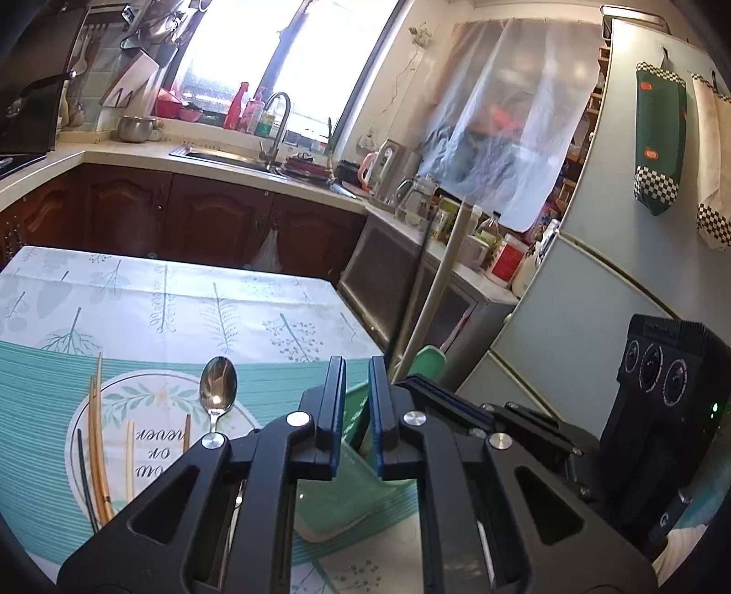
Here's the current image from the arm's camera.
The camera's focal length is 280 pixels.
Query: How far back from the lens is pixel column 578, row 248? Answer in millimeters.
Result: Pixel column 578, row 248 sits about 504 mm away.
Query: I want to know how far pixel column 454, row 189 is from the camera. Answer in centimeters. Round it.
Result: That's 124 cm.
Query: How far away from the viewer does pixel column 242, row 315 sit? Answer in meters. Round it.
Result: 0.39 m.
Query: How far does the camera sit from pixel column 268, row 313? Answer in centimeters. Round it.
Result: Approximately 42 cm.
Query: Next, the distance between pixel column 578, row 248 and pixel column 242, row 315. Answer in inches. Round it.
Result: 28 in
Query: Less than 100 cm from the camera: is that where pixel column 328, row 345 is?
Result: yes
